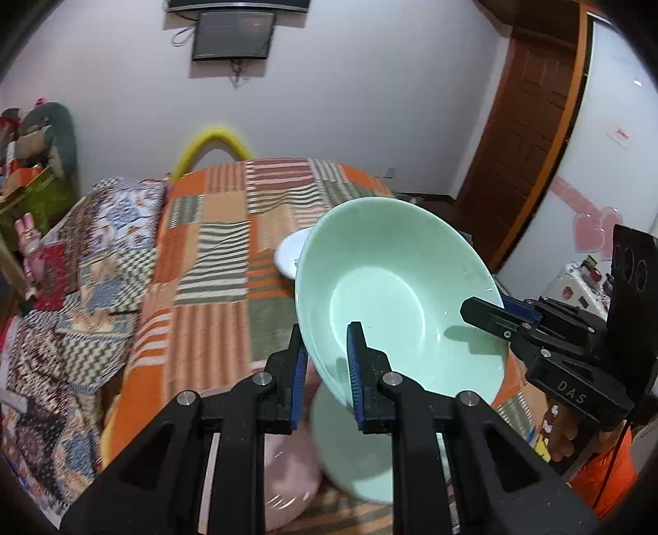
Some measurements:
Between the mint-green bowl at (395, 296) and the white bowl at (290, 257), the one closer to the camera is the mint-green bowl.
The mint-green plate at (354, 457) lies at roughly 205 mm from the camera.
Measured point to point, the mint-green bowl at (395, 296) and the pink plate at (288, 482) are 231 mm apart.
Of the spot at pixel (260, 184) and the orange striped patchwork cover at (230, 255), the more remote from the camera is the spot at pixel (260, 184).
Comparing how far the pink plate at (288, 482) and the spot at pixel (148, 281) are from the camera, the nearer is the pink plate at (288, 482).
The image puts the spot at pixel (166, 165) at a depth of 1158 mm.
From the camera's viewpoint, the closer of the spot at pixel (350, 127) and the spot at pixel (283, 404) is the spot at pixel (283, 404).
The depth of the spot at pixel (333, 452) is 206 mm.
